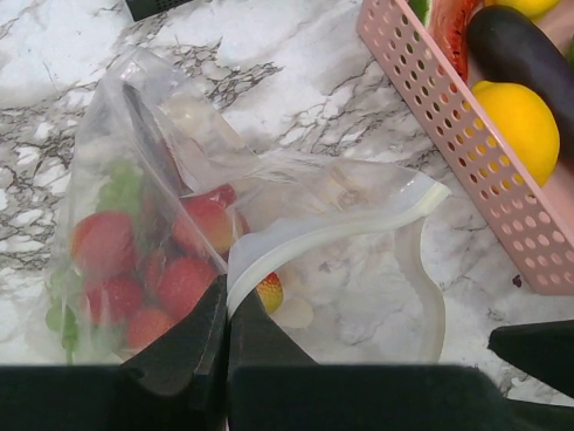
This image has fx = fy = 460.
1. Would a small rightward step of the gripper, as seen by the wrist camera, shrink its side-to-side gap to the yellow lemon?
yes
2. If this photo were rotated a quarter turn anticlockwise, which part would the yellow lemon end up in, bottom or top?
top
